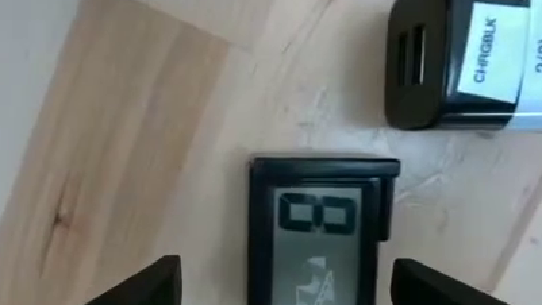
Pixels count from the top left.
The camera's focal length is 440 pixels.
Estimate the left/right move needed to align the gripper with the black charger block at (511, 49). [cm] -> right 4.0
